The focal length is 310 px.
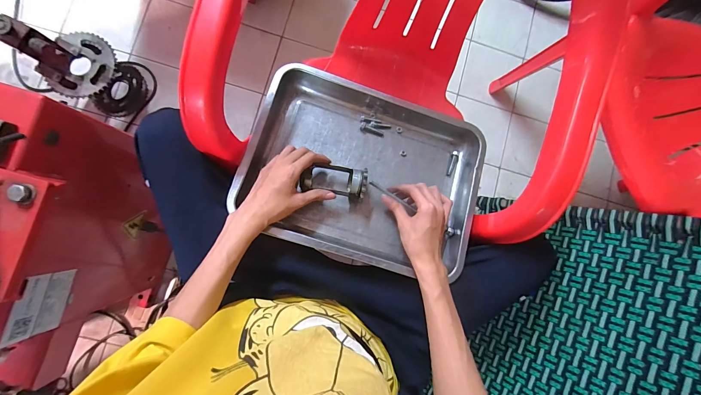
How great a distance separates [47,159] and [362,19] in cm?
52.2

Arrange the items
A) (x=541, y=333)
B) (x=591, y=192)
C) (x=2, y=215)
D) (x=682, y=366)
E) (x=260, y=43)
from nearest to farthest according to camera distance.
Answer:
1. (x=2, y=215)
2. (x=682, y=366)
3. (x=541, y=333)
4. (x=260, y=43)
5. (x=591, y=192)

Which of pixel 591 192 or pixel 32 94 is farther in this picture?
pixel 591 192

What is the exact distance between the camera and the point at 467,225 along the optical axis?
1.710 ft

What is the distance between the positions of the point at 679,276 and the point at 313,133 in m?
0.686

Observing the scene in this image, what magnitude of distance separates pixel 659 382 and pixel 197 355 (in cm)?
70.3

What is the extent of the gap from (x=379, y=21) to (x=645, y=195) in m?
0.647

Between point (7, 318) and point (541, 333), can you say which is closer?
point (7, 318)

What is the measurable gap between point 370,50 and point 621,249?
25.10 inches

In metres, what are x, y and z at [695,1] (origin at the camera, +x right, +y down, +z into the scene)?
(1.009, -0.571, 0.895)

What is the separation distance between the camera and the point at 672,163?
0.613m

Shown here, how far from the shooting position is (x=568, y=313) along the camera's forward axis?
0.638 meters

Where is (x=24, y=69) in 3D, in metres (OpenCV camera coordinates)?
(-0.950, -0.374, 0.891)

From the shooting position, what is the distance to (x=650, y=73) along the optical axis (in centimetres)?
71.0

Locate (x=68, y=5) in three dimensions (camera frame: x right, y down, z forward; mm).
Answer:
(-863, -587, 935)

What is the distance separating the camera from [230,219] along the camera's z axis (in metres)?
0.436

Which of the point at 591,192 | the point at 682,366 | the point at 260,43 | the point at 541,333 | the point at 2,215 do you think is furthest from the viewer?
the point at 591,192

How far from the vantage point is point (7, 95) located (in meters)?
0.392

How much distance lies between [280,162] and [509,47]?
3.393ft

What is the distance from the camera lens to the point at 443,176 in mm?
572

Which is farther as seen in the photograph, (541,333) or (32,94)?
(541,333)

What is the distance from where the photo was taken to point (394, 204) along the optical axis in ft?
1.691

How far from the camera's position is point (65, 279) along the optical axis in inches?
20.44
